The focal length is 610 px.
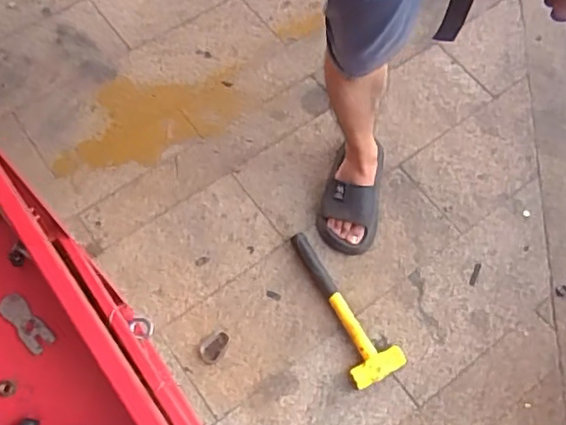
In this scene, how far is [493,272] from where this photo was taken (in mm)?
1153

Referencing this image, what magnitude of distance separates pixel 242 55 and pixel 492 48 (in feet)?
1.847

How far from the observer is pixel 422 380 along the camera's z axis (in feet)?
3.521

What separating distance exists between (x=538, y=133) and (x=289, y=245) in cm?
58.8

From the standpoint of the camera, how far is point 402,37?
822 mm

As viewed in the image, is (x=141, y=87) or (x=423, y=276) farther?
(x=141, y=87)

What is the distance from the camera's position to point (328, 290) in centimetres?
114.1

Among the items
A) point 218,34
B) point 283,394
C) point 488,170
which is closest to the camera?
point 283,394

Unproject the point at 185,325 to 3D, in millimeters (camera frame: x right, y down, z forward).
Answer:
(-176, 204, 1118)

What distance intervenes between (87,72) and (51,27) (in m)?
0.153

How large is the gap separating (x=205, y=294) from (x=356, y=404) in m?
0.338

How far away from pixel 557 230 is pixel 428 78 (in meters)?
0.425

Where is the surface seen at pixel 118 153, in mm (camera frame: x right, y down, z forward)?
(-334, -122, 1255)

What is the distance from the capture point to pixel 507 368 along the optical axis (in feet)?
3.538

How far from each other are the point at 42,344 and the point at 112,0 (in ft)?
3.752

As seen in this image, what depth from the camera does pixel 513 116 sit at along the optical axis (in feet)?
4.220

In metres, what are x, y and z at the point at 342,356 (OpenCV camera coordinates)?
(0.107, 0.258, 1.090)

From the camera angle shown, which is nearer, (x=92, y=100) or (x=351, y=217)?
(x=351, y=217)

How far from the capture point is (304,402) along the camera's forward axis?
106.2cm

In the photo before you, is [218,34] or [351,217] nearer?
[351,217]

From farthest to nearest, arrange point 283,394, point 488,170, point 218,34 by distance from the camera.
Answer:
point 218,34, point 488,170, point 283,394

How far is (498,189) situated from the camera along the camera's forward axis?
1221mm

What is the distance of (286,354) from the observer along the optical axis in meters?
1.099
